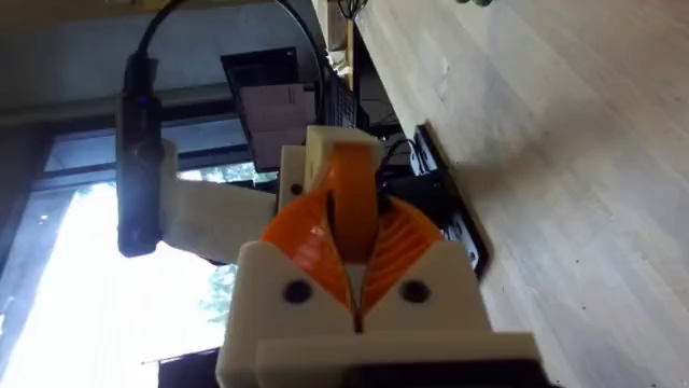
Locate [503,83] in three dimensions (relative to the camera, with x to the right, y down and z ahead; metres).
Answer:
(0.127, -0.086, 0.324)

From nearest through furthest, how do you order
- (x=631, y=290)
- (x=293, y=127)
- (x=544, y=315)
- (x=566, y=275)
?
(x=631, y=290) → (x=566, y=275) → (x=544, y=315) → (x=293, y=127)

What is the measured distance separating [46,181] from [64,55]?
3.439 ft

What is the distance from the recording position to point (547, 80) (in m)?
0.27

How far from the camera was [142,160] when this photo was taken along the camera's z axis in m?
0.30

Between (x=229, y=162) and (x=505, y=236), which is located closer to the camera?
(x=505, y=236)

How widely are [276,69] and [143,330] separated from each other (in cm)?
202.2

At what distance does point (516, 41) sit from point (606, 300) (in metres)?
0.19

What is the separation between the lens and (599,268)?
0.800 ft

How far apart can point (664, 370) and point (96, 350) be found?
124.97 inches

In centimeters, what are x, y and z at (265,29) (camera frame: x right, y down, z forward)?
(-70.6, -134.2, 332.8)

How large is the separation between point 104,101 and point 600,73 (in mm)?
4025

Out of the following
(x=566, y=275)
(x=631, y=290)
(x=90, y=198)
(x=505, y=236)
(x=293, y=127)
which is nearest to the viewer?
(x=631, y=290)

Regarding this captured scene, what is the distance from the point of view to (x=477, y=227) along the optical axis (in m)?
0.41

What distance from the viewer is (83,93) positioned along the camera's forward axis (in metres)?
3.38

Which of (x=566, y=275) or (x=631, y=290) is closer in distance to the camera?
(x=631, y=290)

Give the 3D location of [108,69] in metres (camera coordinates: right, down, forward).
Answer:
(-2.031, -1.004, 3.321)

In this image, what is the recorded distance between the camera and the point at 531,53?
28.4 cm

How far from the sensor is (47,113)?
340.5cm

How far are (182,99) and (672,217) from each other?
3.69 meters

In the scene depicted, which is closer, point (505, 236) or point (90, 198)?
point (505, 236)

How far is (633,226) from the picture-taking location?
21.5cm

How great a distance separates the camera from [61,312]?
270.4 cm
